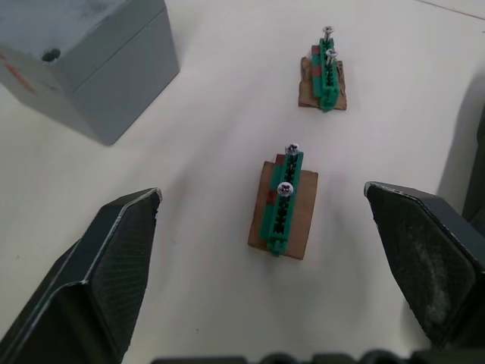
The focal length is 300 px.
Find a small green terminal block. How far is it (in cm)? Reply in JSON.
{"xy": [285, 178], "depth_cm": 13.1}
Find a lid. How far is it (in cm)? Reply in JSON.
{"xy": [73, 36], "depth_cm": 12.0}
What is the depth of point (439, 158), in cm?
15.3
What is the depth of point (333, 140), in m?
0.16
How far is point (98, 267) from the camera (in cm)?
6.1
